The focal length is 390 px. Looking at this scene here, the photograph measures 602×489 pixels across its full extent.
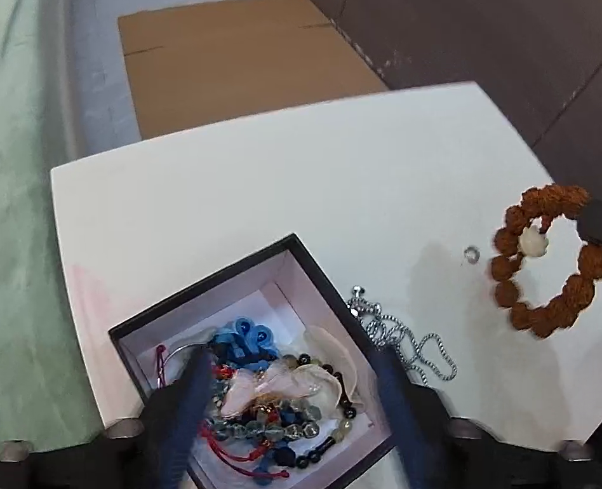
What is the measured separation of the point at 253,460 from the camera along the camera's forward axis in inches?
7.45

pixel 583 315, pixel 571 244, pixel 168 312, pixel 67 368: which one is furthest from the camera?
pixel 571 244

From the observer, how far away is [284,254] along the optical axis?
0.677 feet

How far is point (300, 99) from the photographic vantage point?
972mm

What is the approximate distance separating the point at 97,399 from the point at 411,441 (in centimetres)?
18.9

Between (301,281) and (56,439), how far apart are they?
0.175 metres

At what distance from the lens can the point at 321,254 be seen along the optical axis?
0.871 feet

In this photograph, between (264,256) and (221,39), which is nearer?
(264,256)

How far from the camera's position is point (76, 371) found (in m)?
0.205

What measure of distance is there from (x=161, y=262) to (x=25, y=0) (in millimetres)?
493

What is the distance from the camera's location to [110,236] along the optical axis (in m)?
0.239

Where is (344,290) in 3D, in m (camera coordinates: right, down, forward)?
(0.029, 0.030, 0.257)

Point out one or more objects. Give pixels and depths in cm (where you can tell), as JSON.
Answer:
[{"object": "black jewelry box", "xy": [314, 268], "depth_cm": 20.0}, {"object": "silver chain", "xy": [406, 337]}, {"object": "small silver ring", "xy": [471, 252]}, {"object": "shell butterfly pendant", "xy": [289, 381], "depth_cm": 19.8}, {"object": "white table", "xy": [289, 165], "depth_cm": 29.5}]

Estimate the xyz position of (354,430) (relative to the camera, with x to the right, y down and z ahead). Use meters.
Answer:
(0.032, 0.110, 0.212)

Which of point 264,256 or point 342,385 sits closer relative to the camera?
point 264,256

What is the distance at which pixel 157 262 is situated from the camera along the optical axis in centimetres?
23.9

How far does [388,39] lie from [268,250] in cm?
101.2

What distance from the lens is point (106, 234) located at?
0.240m
